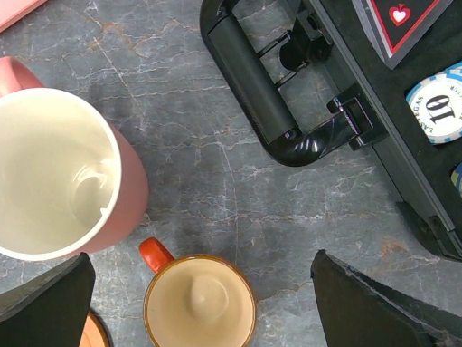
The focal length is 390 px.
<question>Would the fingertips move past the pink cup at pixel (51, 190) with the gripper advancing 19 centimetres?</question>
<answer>Yep.</answer>
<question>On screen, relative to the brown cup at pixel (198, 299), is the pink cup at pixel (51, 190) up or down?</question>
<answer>Up.</answer>
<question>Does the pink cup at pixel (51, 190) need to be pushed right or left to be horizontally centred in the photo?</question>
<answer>Right.</answer>
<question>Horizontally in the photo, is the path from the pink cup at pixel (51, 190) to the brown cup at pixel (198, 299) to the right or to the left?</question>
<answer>Right.</answer>
